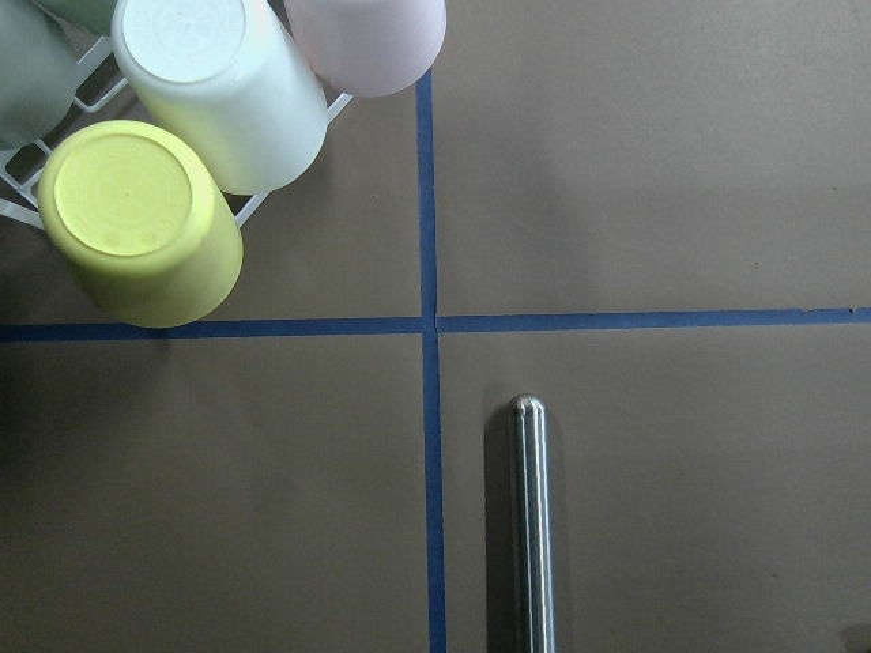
Since the pink container @ (370,48) won't move, the yellow cup must go to the right in the image to meet it.
Looking at the image, the pink container @ (370,48) is positioned relative to the yellow cup in this vertical direction: up.
